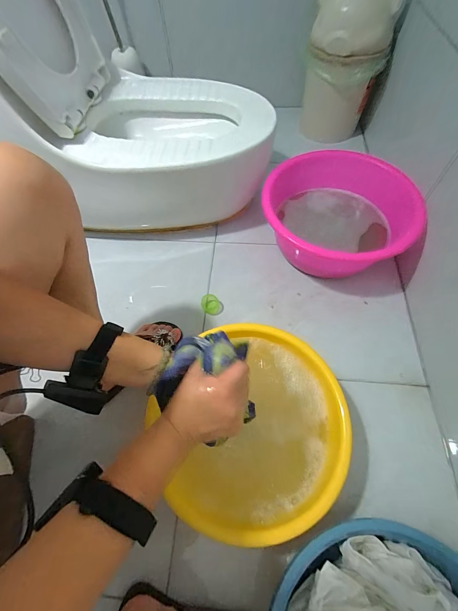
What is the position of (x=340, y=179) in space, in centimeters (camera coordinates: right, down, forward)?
(32.5, -36.6, 81.2)

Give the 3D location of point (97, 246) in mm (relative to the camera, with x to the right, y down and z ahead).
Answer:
(-398, -179, 843)

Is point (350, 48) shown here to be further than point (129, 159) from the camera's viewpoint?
Yes

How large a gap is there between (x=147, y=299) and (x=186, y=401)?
0.53 meters

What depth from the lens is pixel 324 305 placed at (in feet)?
2.37

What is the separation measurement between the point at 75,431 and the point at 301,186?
0.86 meters

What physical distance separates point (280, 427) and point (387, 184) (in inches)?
28.09

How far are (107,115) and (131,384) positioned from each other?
2.763 ft

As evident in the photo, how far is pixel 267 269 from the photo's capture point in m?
0.80

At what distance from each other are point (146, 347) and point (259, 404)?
291mm

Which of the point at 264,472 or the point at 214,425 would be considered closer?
the point at 214,425

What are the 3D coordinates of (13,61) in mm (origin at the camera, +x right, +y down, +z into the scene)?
(-419, -474, 541)

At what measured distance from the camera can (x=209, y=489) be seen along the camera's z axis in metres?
0.47

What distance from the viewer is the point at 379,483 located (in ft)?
1.76

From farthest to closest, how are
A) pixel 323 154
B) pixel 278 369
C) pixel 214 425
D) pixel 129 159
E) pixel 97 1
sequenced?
pixel 97 1, pixel 323 154, pixel 129 159, pixel 278 369, pixel 214 425

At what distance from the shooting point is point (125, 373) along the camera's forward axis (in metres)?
0.34

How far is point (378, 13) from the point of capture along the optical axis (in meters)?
0.73

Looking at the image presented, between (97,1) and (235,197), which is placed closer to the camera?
(235,197)

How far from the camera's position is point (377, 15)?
2.400 ft

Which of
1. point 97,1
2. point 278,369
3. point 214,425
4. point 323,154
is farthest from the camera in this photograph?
point 97,1

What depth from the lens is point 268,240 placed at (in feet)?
2.80

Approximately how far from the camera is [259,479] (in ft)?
1.58

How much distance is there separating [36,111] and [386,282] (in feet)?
3.07
